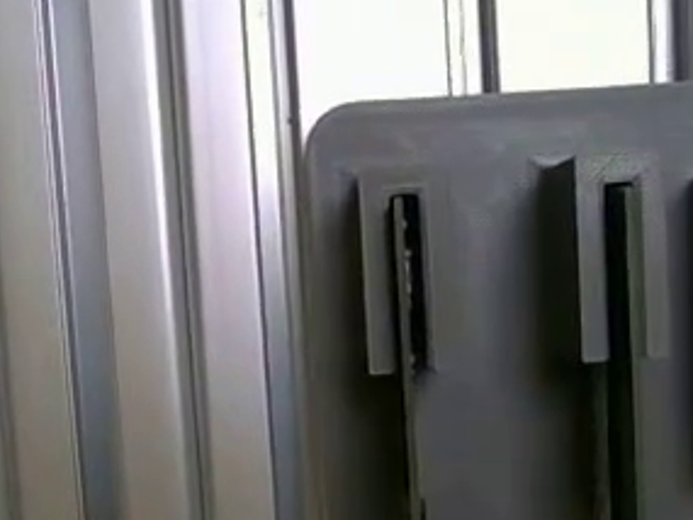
[INFO] the surface at 297,424 vs the surface at 431,258 farther: the surface at 297,424
[INFO] the surface at 263,25 depth value: 7.8 inches
[INFO] camera range to the surface at 616,326: 6.5 inches
[INFO] the surface at 628,61 depth from viewpoint: 7.7 inches
